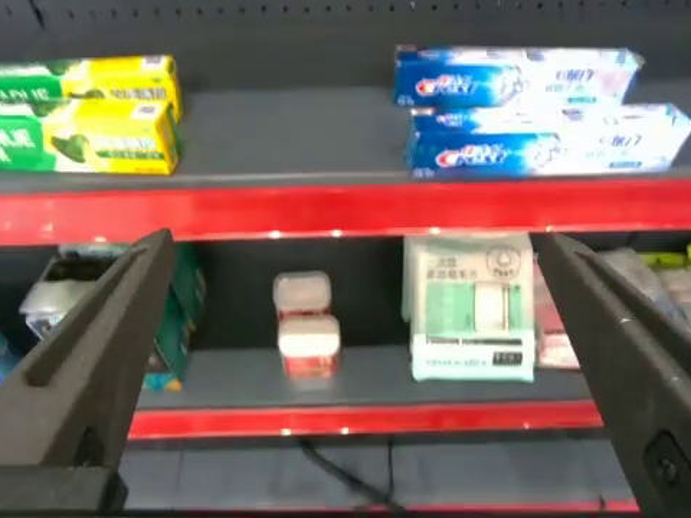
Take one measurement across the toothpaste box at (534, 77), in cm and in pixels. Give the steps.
Actual span ≈ 19.2 cm
Endpoints: (396, 76), (632, 79)
Span in pixels = √((632 − 396)² + (79 − 76)²) = 236 px
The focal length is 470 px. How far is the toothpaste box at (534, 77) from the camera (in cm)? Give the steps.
Depth = focal length × actual span ÷ span in pixels = 470 × 19.2 ÷ 236 = 38.2 cm
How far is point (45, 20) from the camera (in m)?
0.512
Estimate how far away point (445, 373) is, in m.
0.649
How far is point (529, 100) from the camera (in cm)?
40.5
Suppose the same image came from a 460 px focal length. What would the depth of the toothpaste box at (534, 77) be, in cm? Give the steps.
Depth = focal length × actual span ÷ span in pixels = 460 × 19.2 ÷ 236 = 37.4 cm
